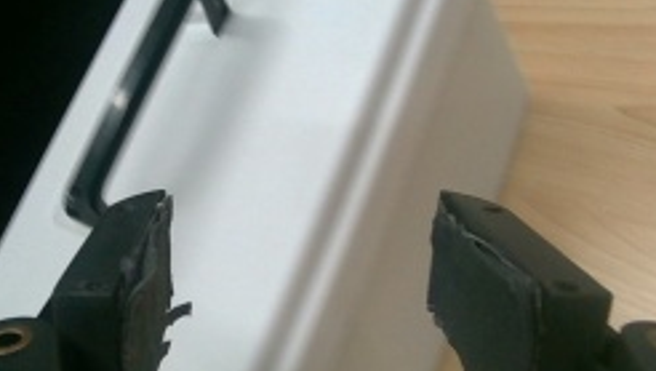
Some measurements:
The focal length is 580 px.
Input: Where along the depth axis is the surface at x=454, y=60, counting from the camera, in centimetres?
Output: Roughly 23.5 cm.
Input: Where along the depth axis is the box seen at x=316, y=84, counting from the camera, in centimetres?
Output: Roughly 21.3 cm.
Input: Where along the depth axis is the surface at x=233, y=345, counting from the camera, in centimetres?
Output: Roughly 18.0 cm.
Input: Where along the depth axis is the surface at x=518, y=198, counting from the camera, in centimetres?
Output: Roughly 29.9 cm.
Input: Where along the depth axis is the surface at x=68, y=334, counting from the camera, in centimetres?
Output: Roughly 6.8 cm.
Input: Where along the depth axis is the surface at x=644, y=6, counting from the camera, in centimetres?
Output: Roughly 31.0 cm.
